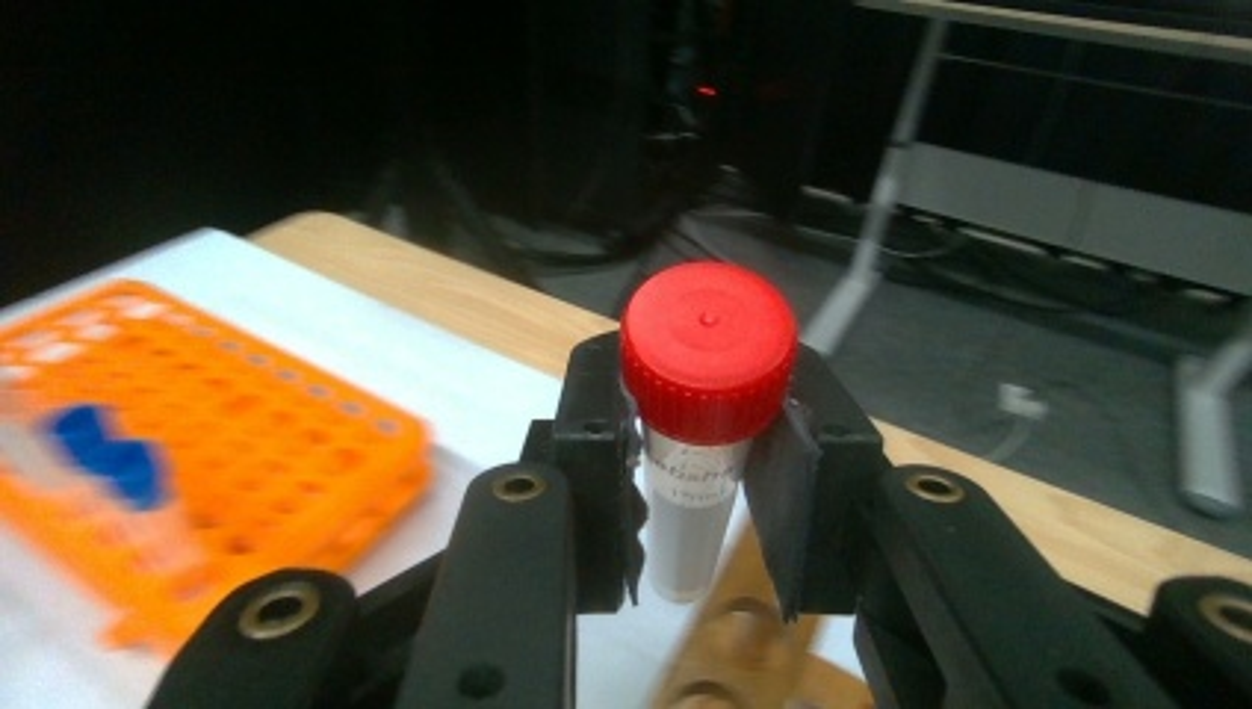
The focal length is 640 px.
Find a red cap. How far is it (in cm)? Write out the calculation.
Pixel: (707, 323)
Edge pixels: (708, 264), (708, 444)
Apparent span = 444 - 264 = 180 px
True span ≈ 2.3 cm
Distance from the camera = focal length * true span / apparent span = 640 * 2.3 / 180 = 8.2 cm
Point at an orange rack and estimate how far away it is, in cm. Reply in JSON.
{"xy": [293, 453], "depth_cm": 28.5}
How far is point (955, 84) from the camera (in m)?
1.582
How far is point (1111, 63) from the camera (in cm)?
142.1
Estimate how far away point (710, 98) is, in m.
1.911
